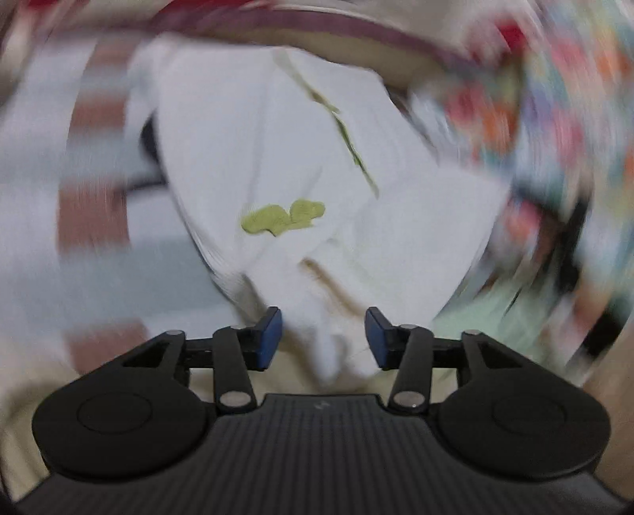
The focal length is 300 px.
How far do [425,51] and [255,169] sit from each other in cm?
55.4

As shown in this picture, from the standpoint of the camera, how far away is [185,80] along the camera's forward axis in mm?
317

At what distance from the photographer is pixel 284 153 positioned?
0.34 meters

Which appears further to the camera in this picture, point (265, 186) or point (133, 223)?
point (265, 186)

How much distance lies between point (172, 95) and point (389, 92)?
574 millimetres

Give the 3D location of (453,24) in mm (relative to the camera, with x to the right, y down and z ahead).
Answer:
(316, -520, 499)

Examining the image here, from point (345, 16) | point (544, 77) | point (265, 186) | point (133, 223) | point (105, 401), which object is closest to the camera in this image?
point (105, 401)

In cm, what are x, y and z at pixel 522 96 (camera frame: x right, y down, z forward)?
(61.9, -45.7, 66.3)

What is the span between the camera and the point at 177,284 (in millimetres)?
220

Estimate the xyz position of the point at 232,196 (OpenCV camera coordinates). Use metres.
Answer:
(-0.084, -0.047, 0.274)

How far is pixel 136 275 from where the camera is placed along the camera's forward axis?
0.666 feet

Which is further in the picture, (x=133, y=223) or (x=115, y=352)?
(x=133, y=223)

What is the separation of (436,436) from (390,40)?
686 mm

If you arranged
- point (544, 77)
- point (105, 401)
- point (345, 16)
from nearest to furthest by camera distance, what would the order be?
point (105, 401) < point (345, 16) < point (544, 77)

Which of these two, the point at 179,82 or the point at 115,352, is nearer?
the point at 115,352

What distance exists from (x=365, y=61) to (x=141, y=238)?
0.59 meters

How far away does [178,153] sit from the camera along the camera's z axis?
0.870 feet

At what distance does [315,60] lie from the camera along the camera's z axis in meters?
0.51

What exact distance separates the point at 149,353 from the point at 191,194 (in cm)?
20.8

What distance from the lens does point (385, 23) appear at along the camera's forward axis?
47.6cm

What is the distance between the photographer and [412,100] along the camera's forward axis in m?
0.70

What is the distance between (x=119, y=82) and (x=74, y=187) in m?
0.17

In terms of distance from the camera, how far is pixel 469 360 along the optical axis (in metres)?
0.07
